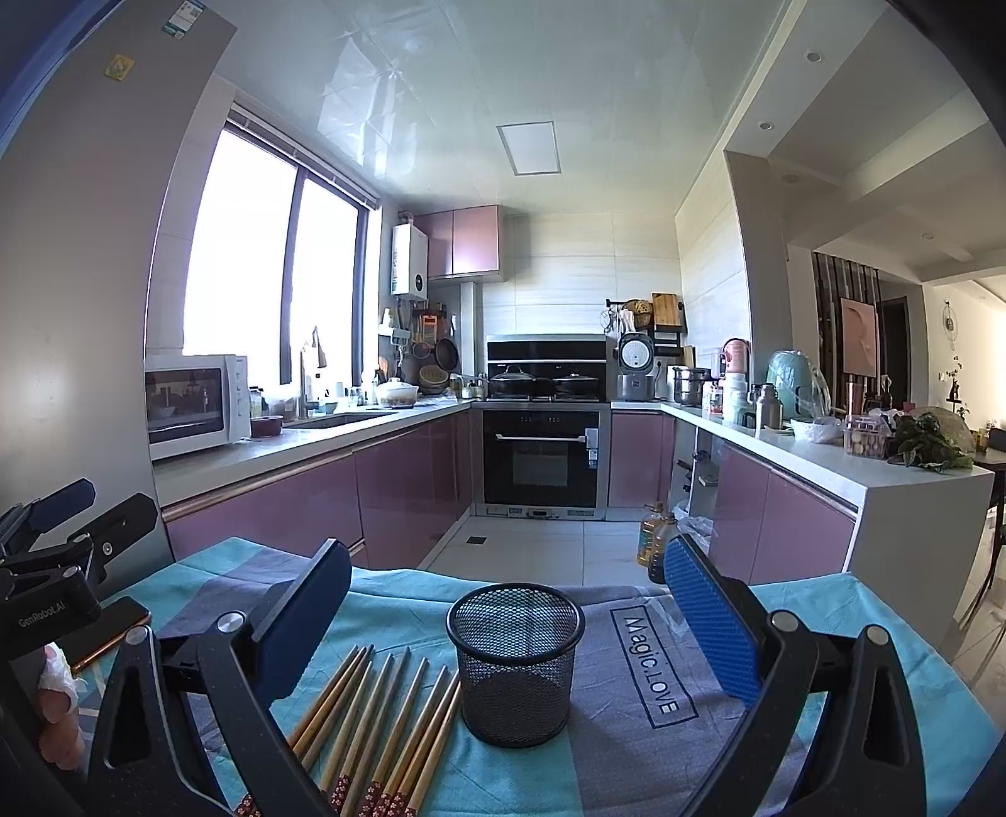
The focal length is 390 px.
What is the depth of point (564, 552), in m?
2.026
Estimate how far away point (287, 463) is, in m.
0.835
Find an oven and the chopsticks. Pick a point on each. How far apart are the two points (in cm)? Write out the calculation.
Oven: pixel (541, 459), depth ~ 245.9 cm
Chopsticks: pixel (378, 725), depth ~ 20.7 cm
Gap in the image plane ~ 32.5 cm
Depth gap = 245.9 - 20.7 = 225.2 cm
Distance = sqrt(gap in the image plane**2 + depth gap**2) = sqrt(32.5**2 + 225.2**2) = 227.5 cm
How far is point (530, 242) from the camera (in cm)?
272.5
